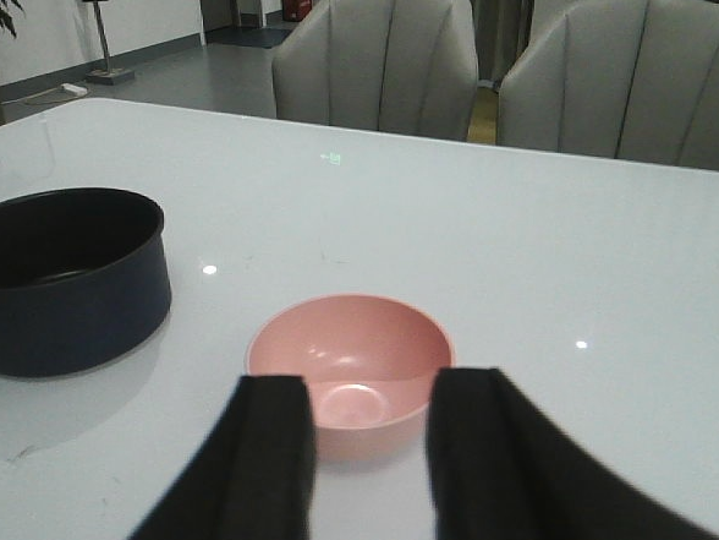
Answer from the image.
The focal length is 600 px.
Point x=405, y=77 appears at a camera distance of one hundred thirty-four centimetres.
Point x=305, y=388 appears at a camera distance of ten centimetres.
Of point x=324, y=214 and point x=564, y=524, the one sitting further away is point x=324, y=214.
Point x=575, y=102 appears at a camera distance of one hundred nineteen centimetres.
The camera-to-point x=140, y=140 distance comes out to ninety centimetres.
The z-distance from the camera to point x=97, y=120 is ninety-eight centimetres.
